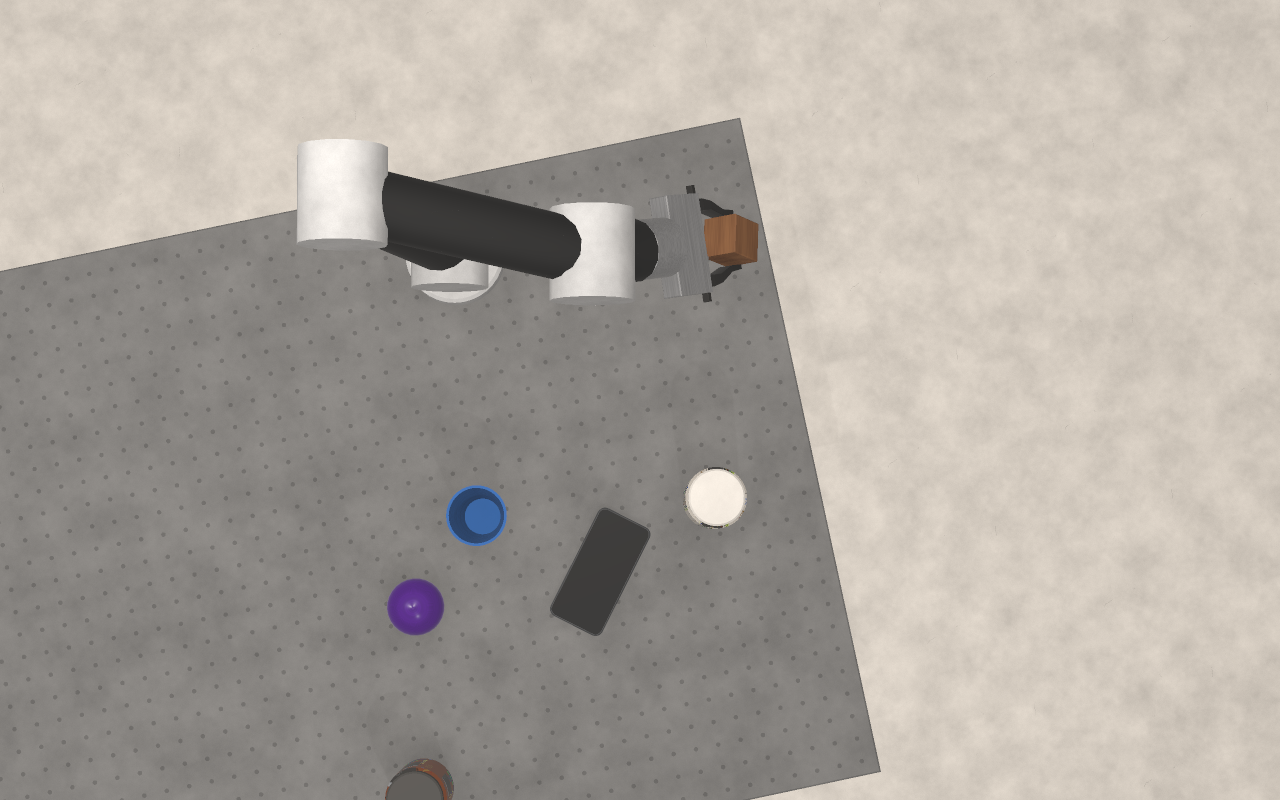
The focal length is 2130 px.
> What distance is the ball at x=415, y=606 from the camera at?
About 2.45 m from the camera.
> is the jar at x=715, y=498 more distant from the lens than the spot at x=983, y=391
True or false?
false
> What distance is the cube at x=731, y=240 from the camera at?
About 2.38 m from the camera.
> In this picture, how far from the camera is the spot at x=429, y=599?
I'd say 2.46 m.
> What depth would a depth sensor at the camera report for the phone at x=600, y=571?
Estimated at 2.51 m.
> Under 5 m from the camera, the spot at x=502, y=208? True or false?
true
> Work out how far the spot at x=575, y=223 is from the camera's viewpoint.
Estimated at 2.17 m.
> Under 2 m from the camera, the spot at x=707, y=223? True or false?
false
